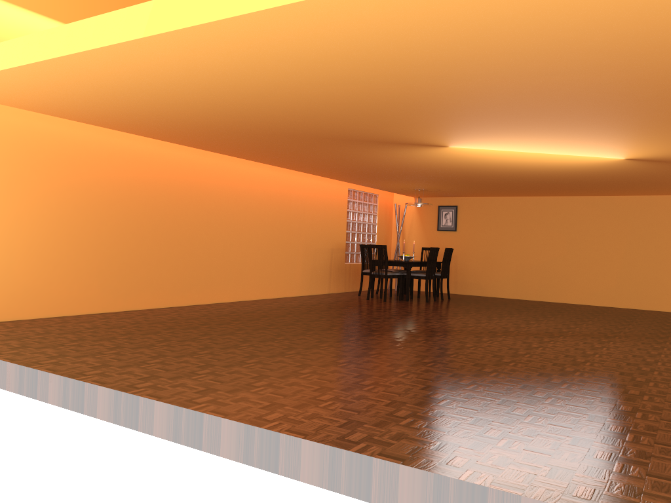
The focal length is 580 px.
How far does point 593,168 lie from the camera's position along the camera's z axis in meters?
6.29

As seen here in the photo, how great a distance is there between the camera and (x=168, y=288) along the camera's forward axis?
6392 millimetres

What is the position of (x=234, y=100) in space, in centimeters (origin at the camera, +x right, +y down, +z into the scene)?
(-69, -103, 395)

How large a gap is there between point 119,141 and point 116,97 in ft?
6.15

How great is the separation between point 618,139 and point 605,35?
97.4 inches

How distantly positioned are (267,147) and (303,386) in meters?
3.28

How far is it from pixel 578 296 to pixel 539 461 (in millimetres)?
7724

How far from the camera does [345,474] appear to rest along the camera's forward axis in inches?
84.8

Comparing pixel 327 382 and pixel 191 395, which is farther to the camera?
pixel 327 382

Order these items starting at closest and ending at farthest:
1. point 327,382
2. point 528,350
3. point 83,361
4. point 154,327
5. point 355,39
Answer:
point 355,39
point 327,382
point 83,361
point 528,350
point 154,327

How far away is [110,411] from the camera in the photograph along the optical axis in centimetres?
287

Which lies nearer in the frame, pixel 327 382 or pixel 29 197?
pixel 327 382

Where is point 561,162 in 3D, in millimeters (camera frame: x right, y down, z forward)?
(2312, -916, 5950)

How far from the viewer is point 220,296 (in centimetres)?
710

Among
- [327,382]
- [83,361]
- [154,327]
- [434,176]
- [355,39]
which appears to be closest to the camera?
[355,39]

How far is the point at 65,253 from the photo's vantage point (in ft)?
17.5

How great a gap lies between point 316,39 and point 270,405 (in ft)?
5.64

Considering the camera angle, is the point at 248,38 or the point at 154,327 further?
the point at 154,327

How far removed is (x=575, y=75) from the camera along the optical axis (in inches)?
122

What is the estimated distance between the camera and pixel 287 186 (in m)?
8.14

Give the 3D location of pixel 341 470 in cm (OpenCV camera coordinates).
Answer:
(2, 81, 216)

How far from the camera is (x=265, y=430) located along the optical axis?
235 cm

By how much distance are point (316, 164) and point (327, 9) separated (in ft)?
14.8
